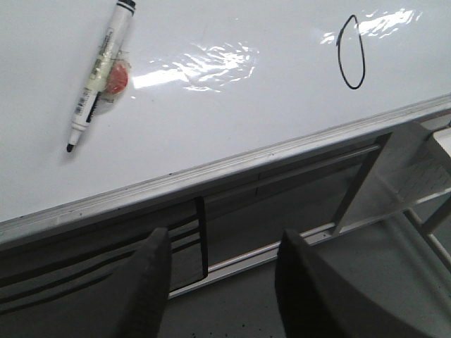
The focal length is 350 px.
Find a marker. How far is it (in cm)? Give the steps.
Location: (102, 74)
Edges: (91, 72), (106, 78)
Apparent span = √((106 - 91)² + (78 - 72)²) = 16 px
Actual span ≈ 1.3 cm
Depth = focal length · actual span / apparent span = 350 · 1.3 / 16 = 28.4 cm
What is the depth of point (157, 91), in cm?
32.5
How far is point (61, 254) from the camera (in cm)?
42.1
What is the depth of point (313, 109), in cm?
38.0
